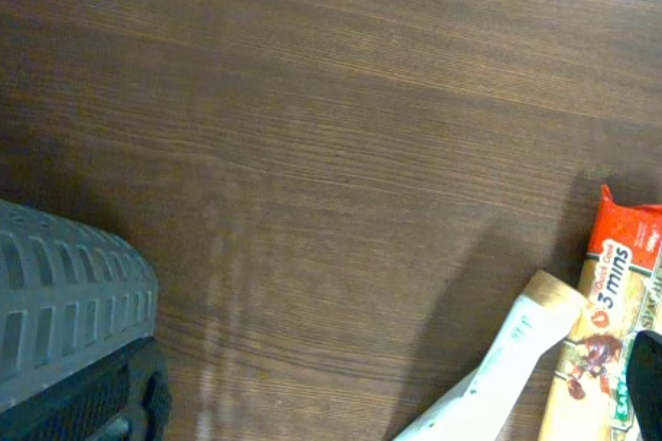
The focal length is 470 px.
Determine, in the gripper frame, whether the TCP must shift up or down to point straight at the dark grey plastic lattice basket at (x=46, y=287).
down
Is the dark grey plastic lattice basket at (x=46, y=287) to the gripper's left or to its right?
left
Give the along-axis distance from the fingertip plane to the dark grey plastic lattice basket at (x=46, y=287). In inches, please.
4.1
